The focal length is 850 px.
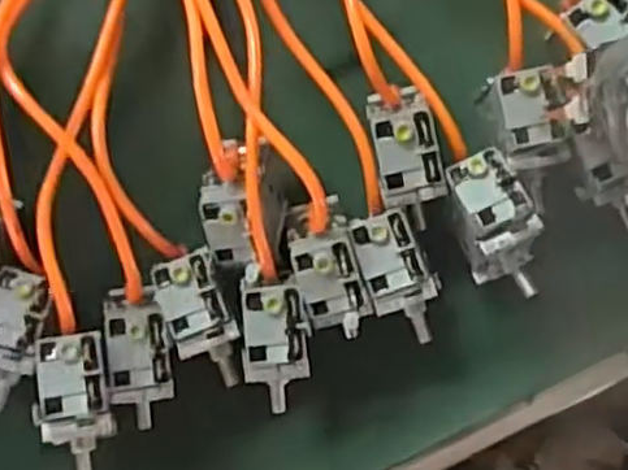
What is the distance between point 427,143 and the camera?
1.053 feet

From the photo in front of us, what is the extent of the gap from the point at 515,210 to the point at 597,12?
8.1cm

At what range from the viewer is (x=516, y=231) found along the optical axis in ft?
1.051

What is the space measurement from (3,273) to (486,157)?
0.624ft

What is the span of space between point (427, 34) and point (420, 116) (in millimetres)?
73

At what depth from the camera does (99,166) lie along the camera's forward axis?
0.312 meters

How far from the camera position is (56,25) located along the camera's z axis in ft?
1.215

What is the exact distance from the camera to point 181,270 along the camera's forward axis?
0.328 meters

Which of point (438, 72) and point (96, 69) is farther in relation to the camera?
point (438, 72)

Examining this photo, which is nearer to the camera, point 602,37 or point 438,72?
point 602,37

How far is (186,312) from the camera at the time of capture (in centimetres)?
32.8

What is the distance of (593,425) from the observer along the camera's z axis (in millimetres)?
443

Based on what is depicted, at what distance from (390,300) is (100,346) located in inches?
4.41

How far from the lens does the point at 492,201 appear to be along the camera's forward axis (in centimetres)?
32.0

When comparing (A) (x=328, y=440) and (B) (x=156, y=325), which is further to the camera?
(A) (x=328, y=440)

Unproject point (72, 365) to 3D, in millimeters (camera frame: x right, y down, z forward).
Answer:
(-89, 48, 314)

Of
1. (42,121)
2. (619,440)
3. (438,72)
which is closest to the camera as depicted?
(42,121)

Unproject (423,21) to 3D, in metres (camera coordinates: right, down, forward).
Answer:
(0.048, -0.094, 0.374)

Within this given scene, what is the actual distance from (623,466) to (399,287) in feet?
0.645

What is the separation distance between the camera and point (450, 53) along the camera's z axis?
37.5 cm

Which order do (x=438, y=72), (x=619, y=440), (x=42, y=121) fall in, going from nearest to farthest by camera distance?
(x=42, y=121)
(x=438, y=72)
(x=619, y=440)

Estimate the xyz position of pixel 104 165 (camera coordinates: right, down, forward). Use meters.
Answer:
(-0.077, -0.026, 0.314)

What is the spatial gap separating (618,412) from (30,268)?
0.302m
